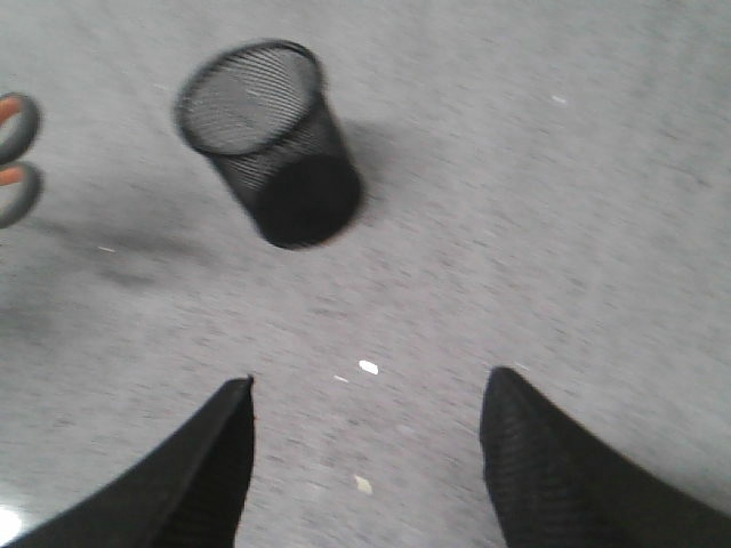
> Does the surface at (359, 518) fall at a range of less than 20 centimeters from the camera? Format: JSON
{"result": false}
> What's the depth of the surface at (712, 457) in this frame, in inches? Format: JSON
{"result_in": 9.8}
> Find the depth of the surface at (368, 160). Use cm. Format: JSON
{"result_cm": 39.9}
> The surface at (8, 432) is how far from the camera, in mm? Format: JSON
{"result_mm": 348}
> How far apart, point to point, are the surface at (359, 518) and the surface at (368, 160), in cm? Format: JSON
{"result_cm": 23.4}
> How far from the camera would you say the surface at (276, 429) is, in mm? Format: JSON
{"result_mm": 306}
